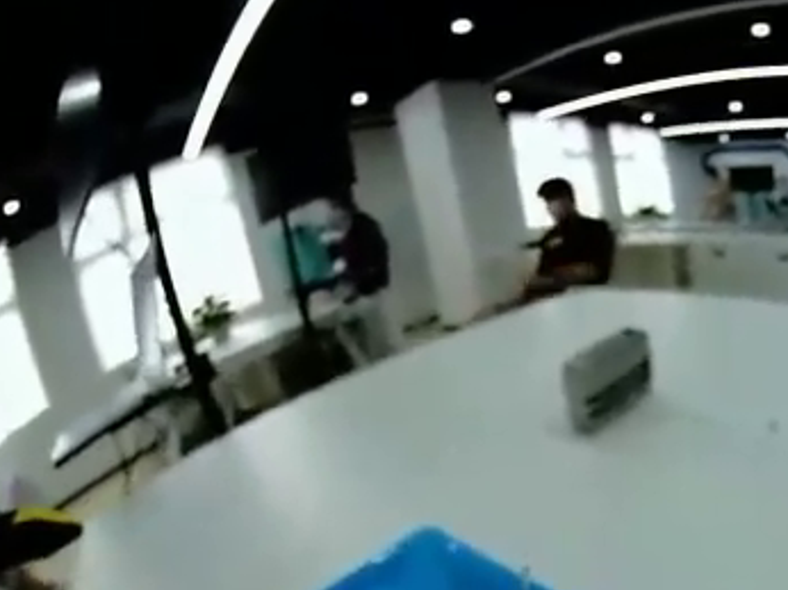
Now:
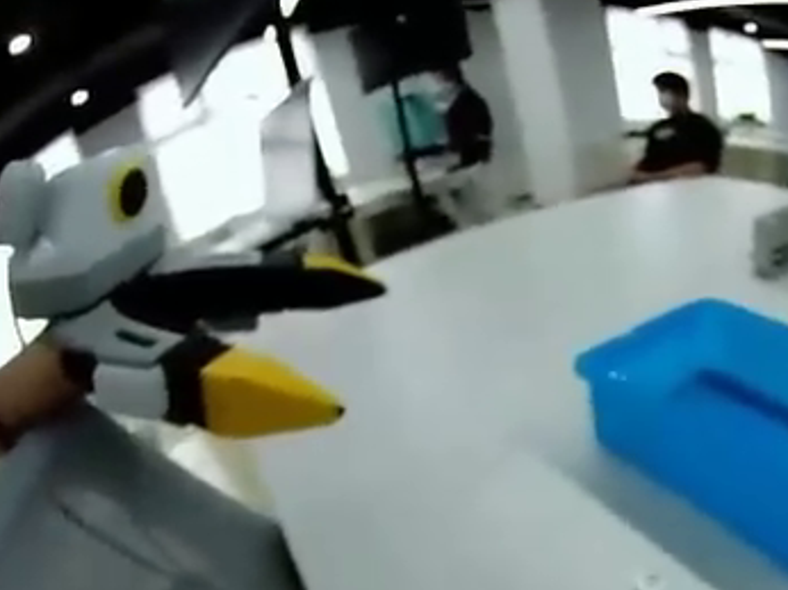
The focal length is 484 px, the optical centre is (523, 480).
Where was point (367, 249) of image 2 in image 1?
[266, 392]
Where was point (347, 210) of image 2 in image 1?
[208, 372]
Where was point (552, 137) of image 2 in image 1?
[454, 255]
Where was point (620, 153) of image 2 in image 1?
[521, 266]
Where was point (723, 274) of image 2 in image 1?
[536, 436]
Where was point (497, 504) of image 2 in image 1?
out of view
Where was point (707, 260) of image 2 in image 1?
[527, 416]
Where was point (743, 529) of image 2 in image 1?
out of view
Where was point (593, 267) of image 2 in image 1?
[399, 444]
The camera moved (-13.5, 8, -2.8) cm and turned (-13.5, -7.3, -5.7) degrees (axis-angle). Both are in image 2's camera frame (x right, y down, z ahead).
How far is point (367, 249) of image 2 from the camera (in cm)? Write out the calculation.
In image 1: (266, 392)
Lens distortion: too large to triangulate
Estimated depth ≈ 238.8 cm
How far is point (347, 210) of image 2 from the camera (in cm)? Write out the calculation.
In image 1: (208, 372)
Lens distortion: too large to triangulate
Estimated depth ≈ 79.5 cm
